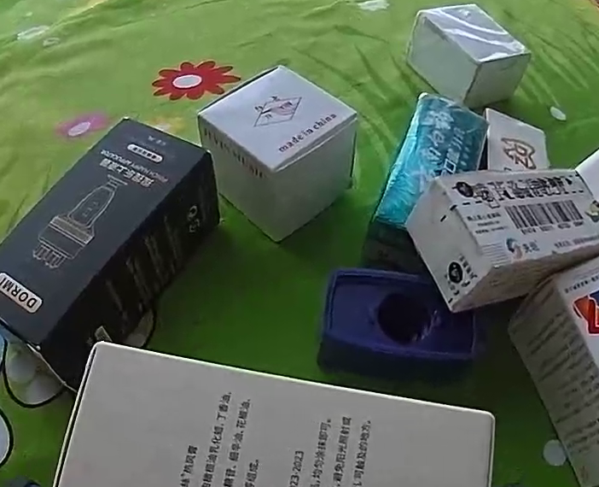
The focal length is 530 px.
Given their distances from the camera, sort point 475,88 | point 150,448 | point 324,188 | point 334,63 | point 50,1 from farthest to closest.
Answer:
point 50,1
point 334,63
point 475,88
point 324,188
point 150,448

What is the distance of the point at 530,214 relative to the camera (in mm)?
150

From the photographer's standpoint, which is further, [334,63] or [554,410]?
[334,63]

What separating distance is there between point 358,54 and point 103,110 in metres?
0.13

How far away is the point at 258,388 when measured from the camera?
0.365 feet

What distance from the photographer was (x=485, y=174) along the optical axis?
15.4cm

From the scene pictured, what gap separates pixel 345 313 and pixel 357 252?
4.6 cm

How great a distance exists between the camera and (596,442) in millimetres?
138

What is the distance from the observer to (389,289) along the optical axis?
15.9 cm

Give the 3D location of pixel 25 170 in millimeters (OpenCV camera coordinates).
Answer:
(-122, -37, 213)

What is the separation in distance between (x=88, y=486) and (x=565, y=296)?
140mm

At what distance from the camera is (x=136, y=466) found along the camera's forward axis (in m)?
0.10

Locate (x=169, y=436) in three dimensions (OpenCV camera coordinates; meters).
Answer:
(-0.028, 0.040, 0.104)

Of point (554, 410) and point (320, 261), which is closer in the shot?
point (554, 410)

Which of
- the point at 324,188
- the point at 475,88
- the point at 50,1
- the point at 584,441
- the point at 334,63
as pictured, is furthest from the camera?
the point at 50,1

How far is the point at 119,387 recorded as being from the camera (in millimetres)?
109

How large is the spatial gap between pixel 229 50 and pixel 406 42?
0.316ft

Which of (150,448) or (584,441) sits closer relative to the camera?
(150,448)

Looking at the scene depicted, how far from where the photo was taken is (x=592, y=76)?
0.925ft

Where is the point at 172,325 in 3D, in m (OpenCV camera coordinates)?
(-0.043, 0.027, 0.174)

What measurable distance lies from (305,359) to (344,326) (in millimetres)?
26

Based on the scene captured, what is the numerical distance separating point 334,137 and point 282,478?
0.364ft

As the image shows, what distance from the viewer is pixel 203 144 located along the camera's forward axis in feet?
0.61
